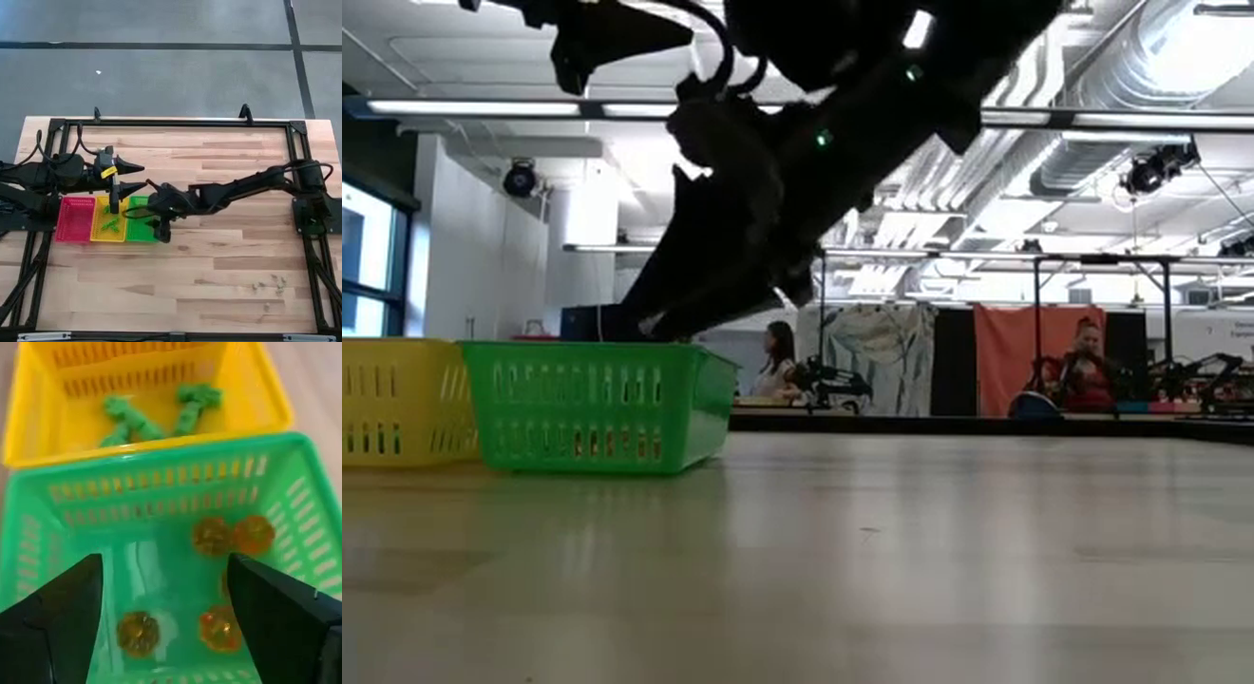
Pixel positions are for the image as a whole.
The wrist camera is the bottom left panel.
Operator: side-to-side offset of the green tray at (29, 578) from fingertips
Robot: For the fingers to line up with the green tray at (29, 578), the hand should shift 2.6 inches to the left.
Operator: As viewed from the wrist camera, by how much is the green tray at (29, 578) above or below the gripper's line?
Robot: In gripper coordinates, the vertical delta from the gripper's pointing axis to the green tray at (29, 578) is 1.1 inches down.
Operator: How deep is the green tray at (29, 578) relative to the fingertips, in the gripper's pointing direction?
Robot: In the gripper's forward direction, the gap from the tips to the green tray at (29, 578) measures 1.4 inches.
